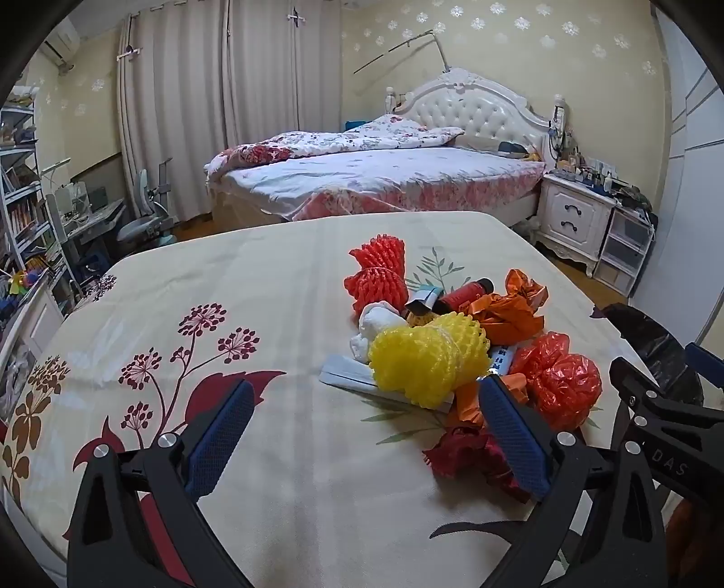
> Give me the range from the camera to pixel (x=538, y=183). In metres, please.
About 1.407 m
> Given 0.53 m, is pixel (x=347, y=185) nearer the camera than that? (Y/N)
N
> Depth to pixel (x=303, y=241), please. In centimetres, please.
About 38.3 cm
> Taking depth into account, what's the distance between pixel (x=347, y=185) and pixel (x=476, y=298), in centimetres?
About 54.8 cm
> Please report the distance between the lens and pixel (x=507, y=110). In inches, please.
About 63.0 in
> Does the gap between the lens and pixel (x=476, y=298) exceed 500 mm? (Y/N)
N
